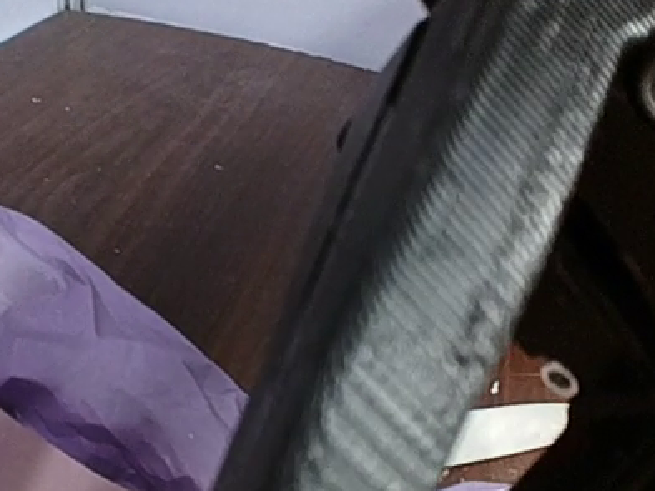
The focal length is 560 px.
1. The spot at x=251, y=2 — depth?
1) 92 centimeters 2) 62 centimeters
2)
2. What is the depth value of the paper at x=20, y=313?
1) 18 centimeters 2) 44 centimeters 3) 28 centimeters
1)
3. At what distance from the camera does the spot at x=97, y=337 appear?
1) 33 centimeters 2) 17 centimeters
2)
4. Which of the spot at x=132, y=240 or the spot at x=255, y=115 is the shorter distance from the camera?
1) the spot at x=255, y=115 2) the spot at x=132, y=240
2)
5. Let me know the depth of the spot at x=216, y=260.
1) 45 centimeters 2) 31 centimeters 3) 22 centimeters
2)
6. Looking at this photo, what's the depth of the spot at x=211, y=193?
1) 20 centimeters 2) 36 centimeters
2)
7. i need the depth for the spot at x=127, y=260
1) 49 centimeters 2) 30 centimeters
2)
